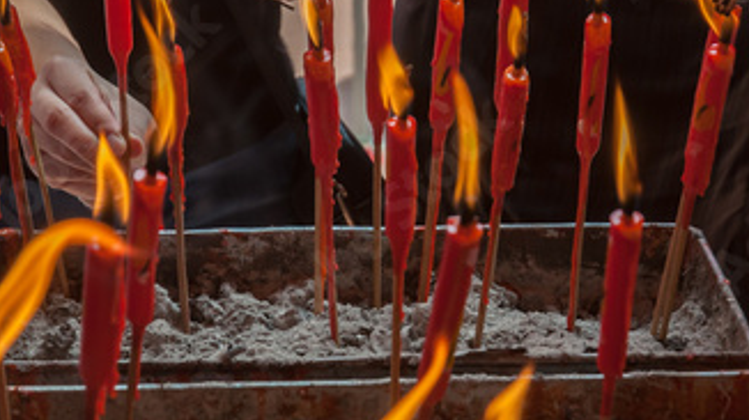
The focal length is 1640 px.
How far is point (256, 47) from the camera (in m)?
1.333
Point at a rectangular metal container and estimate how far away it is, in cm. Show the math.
Location: (518, 274)
Edge pixels: (1, 260), (731, 301)
Size in pixels = sqrt((731 - 1)**2 + (301 - 260)**2) = 731 px
Physical size ~ 53.8 cm
Distance from the camera = focal length * physical size / size in pixels = 1640 * 53.8 / 731 = 120.7 cm
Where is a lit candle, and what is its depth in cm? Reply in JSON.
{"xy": [442, 95], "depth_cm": 111.2}
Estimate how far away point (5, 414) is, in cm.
99.0
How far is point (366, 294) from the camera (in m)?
1.215
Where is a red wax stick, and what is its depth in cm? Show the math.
Location: (616, 301)
Edge pixels: (605, 416), (626, 214)
Size in pixels = sqrt((626 - 605)**2 + (416 - 214)**2) = 203 px
Physical size ~ 10.9 cm
Distance from the camera = focal length * physical size / size in pixels = 1640 * 10.9 / 203 = 88.1 cm
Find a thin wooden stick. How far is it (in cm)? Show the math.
Location: (577, 244)
Edge pixels: (570, 329), (587, 159)
Size in pixels = sqrt((587 - 570)**2 + (329 - 159)**2) = 171 px
Physical size ~ 12.1 cm
Distance from the camera = focal length * physical size / size in pixels = 1640 * 12.1 / 171 = 116.0 cm
